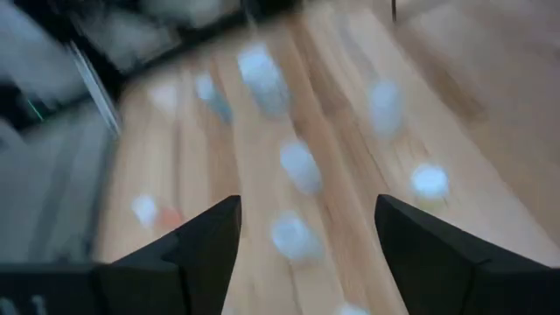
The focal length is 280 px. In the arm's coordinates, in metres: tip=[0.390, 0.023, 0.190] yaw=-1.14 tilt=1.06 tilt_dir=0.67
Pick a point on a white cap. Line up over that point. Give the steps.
White cap: at (429, 179)
Spot straight below the gripper: (378, 301)
Error right in the picture ≈ 0.063 m
Error up in the picture ≈ 0.075 m
Picture right, in the arm's axes = (cos(yaw), sin(yaw)) = (cos(-1.14), sin(-1.14)) = (0.418, -0.909)
Picture up, in the arm's axes = (-sin(yaw), cos(yaw)) = (0.909, 0.418)
Move = error right × picture right + error up × picture up = 0.063 × (0.418, -0.909) + 0.075 × (0.909, 0.418) = (0.095, -0.026) m
Target = tip + move = (0.390, 0.023) + (0.095, -0.026) = (0.485, -0.003) m
Distance to move = √(0.095² + (-0.026)²) = 0.098 m
Lined up before the move (within 0.02 m)? 0.098 ≥ 0.02, so no
